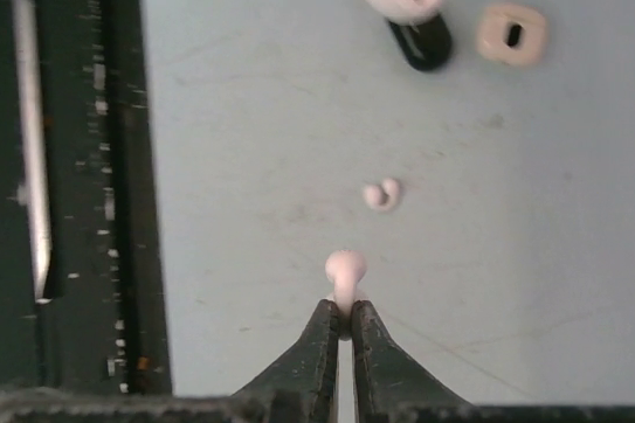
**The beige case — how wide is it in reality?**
2.1 inches

